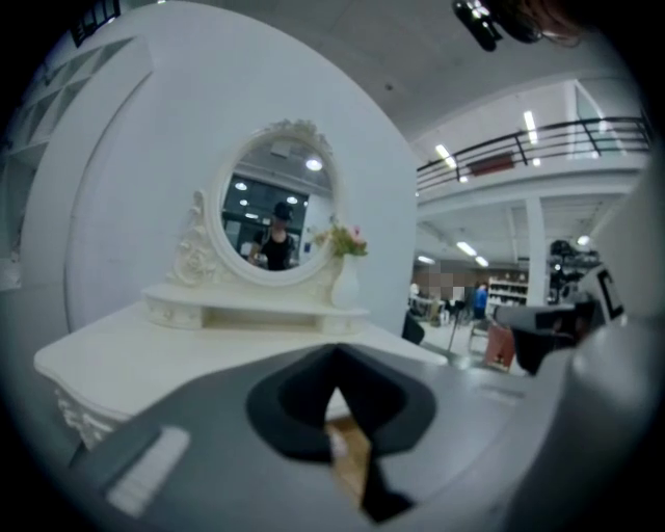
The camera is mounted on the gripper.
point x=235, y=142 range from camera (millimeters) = 429
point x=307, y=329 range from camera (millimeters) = 535
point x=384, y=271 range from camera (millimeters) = 847
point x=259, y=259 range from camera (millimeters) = 538
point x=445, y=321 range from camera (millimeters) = 4040
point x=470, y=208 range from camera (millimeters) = 2055
